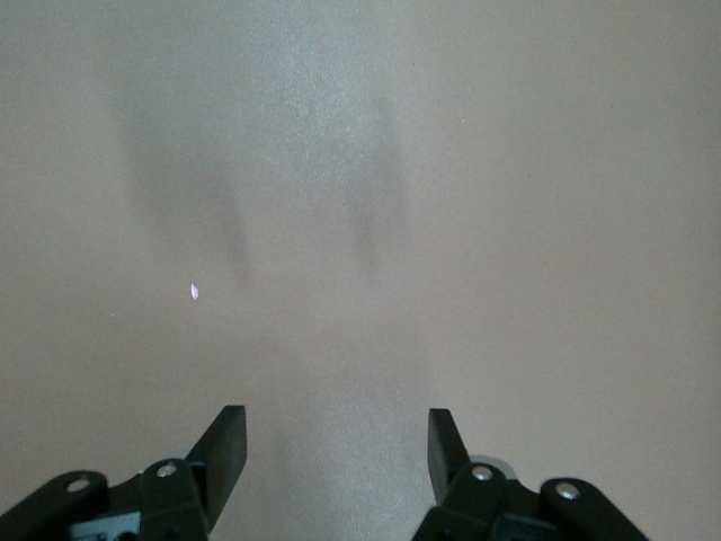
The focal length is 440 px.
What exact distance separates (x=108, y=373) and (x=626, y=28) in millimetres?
363

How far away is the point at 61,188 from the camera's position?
0.776 feet

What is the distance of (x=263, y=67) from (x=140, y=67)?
2.61 inches

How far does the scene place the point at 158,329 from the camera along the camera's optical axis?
246mm

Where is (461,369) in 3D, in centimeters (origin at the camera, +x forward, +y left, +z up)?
(26.2, -5.8, -5.6)

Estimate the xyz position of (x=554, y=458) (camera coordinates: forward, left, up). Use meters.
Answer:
(0.270, -0.119, -0.114)

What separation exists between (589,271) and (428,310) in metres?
0.10

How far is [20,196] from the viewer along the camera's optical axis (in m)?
0.23

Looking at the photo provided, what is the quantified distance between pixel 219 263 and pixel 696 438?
0.32 meters

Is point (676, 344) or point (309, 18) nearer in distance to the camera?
point (309, 18)

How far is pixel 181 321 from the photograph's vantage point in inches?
9.70

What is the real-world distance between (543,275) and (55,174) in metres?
0.28

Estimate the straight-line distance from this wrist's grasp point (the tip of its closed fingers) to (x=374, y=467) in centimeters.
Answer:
11.2

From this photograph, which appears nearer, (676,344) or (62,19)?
(62,19)

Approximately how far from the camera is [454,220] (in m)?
0.26

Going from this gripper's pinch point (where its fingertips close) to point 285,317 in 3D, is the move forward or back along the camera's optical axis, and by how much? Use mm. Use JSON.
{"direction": "forward", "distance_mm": 87}

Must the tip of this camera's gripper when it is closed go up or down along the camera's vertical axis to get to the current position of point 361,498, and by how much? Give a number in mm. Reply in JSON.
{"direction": "down", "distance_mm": 72}

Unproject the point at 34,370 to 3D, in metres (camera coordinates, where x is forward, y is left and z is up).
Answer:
(0.241, 0.184, -0.053)

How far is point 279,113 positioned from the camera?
0.801 ft

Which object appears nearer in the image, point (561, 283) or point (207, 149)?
point (207, 149)

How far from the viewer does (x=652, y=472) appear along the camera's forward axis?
276mm

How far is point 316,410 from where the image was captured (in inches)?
10.08

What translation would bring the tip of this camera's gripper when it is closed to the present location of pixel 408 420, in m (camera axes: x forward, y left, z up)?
(0.097, -0.037, -0.025)

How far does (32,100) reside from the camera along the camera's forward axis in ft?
0.76

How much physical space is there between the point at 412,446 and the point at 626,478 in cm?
14.1
